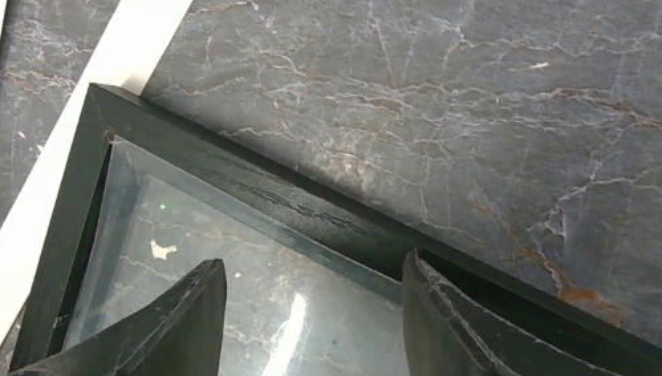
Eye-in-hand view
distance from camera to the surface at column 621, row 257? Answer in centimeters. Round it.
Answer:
15 cm
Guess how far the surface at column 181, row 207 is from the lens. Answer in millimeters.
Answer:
195 mm
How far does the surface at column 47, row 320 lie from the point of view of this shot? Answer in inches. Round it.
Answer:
8 in
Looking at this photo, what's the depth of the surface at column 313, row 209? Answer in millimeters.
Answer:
171 mm
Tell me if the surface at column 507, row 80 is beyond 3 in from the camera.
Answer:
Yes
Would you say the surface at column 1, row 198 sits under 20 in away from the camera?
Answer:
Yes
